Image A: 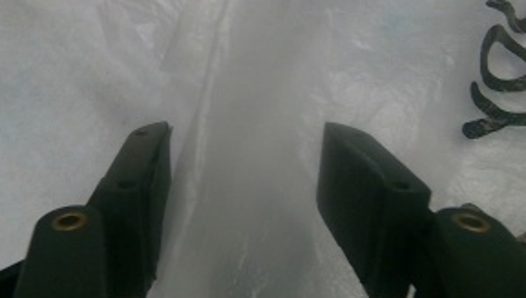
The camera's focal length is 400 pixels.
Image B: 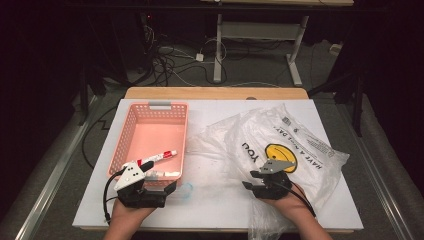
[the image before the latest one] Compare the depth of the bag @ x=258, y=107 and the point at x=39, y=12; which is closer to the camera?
bag @ x=258, y=107
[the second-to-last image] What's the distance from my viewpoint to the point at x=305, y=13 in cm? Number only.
15.6
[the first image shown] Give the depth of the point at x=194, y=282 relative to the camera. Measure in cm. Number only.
9.3
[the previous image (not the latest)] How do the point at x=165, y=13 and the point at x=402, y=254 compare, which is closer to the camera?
point at x=402, y=254
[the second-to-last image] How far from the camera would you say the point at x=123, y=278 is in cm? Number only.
7.1
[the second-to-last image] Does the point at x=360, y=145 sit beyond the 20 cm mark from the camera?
No.
